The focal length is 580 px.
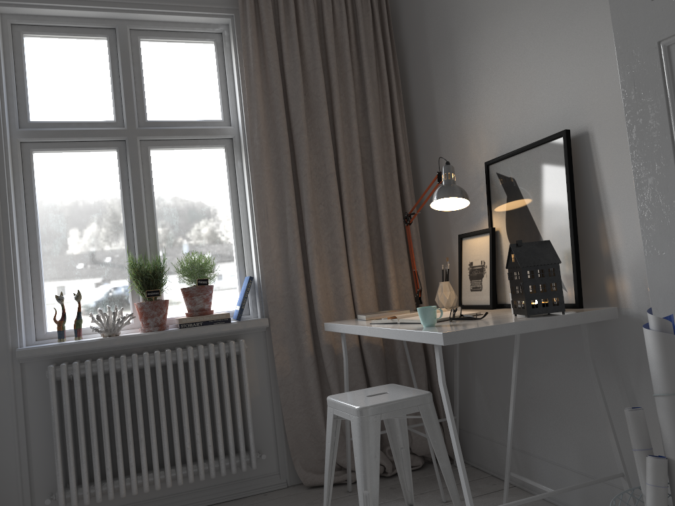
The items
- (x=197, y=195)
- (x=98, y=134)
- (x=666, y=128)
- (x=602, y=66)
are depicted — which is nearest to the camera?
(x=666, y=128)

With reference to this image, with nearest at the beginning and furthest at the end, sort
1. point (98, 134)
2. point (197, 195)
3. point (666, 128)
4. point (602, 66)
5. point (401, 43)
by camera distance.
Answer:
1. point (666, 128)
2. point (602, 66)
3. point (98, 134)
4. point (197, 195)
5. point (401, 43)

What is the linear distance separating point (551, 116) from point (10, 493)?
264 cm

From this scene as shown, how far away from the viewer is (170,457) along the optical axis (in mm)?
2686

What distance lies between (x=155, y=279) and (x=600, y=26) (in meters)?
2.05

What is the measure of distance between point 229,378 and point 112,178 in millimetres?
1119

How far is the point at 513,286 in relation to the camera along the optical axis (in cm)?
192

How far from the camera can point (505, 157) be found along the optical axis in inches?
91.8

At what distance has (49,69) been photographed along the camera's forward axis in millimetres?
2777

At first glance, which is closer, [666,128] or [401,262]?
[666,128]

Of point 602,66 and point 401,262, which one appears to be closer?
point 602,66

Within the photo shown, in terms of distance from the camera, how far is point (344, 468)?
284 cm

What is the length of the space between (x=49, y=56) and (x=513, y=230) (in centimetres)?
228

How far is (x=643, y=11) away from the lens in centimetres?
157

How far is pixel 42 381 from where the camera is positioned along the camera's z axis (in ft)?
8.34

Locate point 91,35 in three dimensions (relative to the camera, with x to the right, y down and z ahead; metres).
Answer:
(-1.19, -1.05, 2.83)

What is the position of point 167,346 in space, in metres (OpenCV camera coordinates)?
(-0.79, 0.44, 2.73)

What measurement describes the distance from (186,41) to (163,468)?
6.84 ft

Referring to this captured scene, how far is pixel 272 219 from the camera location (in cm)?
285

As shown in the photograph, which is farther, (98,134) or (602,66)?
(98,134)

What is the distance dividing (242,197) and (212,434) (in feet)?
3.82

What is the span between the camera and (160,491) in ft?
8.73

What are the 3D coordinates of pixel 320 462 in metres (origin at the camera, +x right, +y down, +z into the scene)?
(-0.08, 1.02, 2.82)
